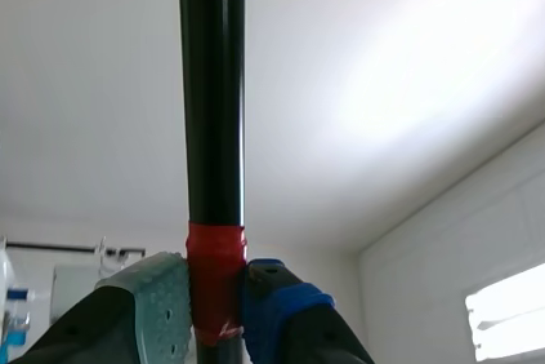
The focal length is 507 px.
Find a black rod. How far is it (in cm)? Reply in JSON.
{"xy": [210, 107], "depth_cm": 10.6}
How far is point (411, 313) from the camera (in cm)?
244.5
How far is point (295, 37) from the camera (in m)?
1.369
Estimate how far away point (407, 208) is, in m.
2.403
